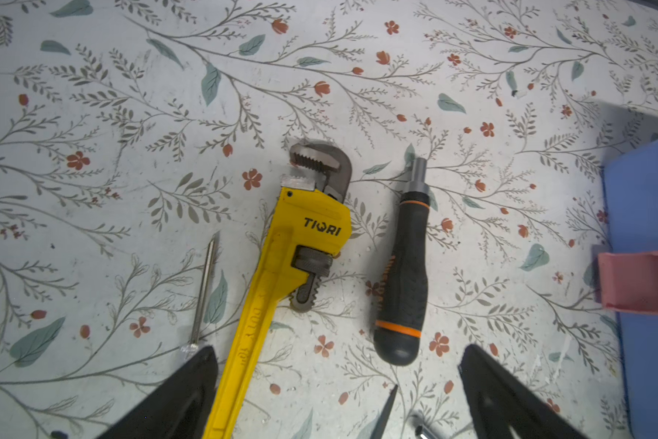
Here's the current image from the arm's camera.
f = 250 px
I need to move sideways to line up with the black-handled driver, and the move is 5 cm right.
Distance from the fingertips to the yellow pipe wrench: 10 cm.
